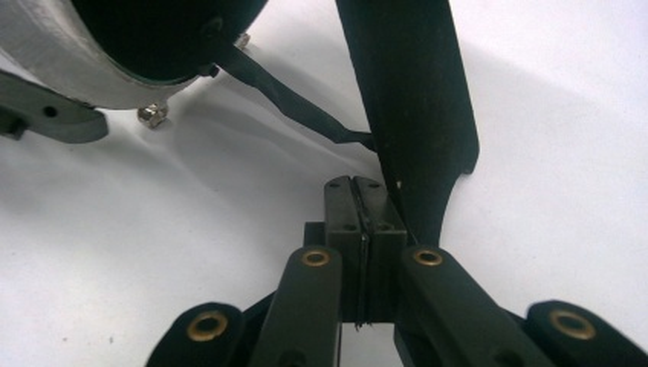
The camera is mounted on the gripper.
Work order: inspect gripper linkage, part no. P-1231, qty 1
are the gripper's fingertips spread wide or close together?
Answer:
close together
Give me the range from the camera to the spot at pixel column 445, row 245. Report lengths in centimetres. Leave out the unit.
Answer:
11
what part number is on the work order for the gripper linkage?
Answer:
The part number on the work order is P-1231.
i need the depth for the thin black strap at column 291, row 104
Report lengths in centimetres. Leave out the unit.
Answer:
14
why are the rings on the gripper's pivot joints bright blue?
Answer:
They aren't blue, the rings on the pivot joints are brass-coloured.
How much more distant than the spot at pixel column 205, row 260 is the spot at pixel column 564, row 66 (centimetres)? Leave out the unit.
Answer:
6
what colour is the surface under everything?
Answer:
white
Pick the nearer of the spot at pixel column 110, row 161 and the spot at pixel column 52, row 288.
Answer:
spot at pixel column 52, row 288
